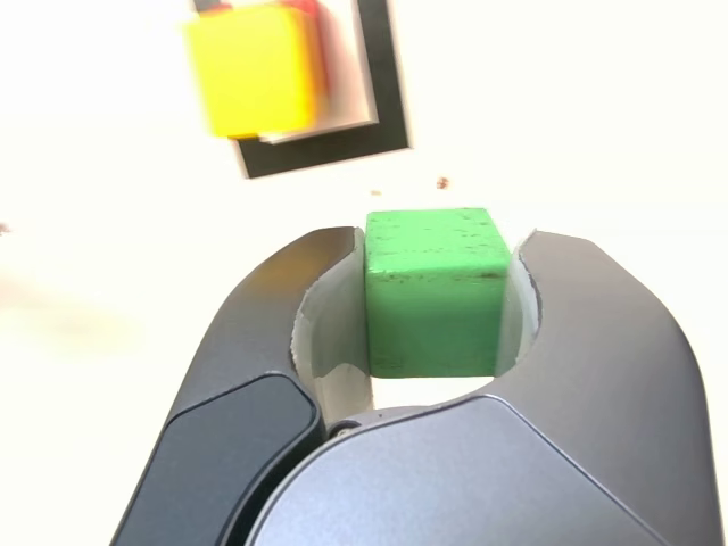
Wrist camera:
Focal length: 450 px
The spot at <396, 50> is at a depth of 0.224 m.
From where the picture was taken, the spot at <163, 96> is about 0.239 m away.
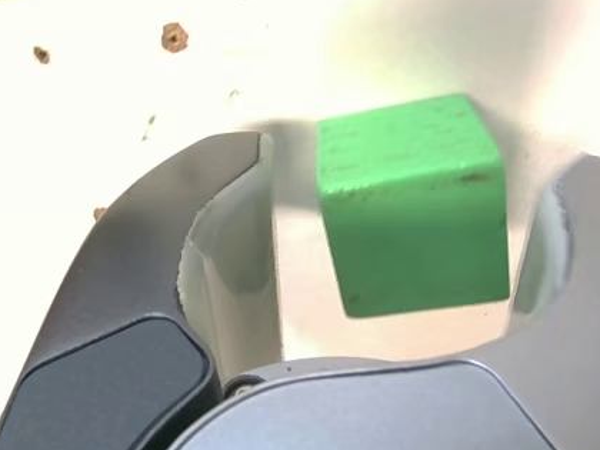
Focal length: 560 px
The spot at <330, 35> is at a depth of 0.145 m.
From where the picture was taken, the spot at <435, 79> is about 0.151 m away.
